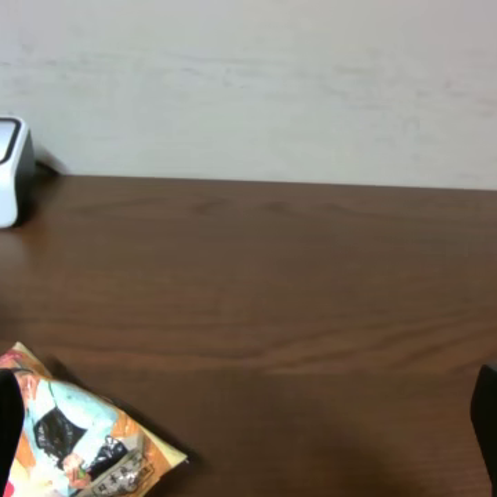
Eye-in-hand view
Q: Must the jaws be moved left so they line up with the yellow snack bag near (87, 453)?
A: Yep
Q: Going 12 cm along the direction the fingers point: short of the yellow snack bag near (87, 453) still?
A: Nope
